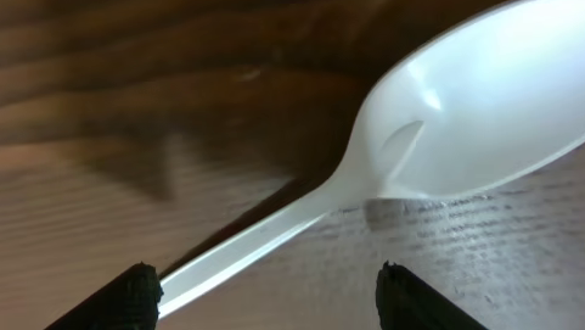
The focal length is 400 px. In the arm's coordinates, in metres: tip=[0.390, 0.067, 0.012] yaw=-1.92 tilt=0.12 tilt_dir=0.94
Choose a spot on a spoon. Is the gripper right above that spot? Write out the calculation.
Spoon: at (521, 83)
Where the gripper would land: (266, 237)
Error right in the image ≈ 0.052 m
Error up in the image ≈ 0.050 m
Image right, in the arm's axes = (cos(yaw), sin(yaw)) = (cos(-1.92), sin(-1.92)) = (-0.342, -0.940)
Image up, in the arm's axes = (-sin(yaw), cos(yaw)) = (0.940, -0.342)
Move = error right * image right + error up * image up = 0.052 * (-0.342, -0.940) + 0.050 * (0.940, -0.342) = (0.029, -0.066) m
Target = tip + move = (0.390, 0.067) + (0.029, -0.066) = (0.419, 0.001) m
Length of the move = sqrt(0.029^2 + (-0.066)^2) = 0.072 m
Lined up (within 0.02 m)? 0.072 >= 0.02, so no
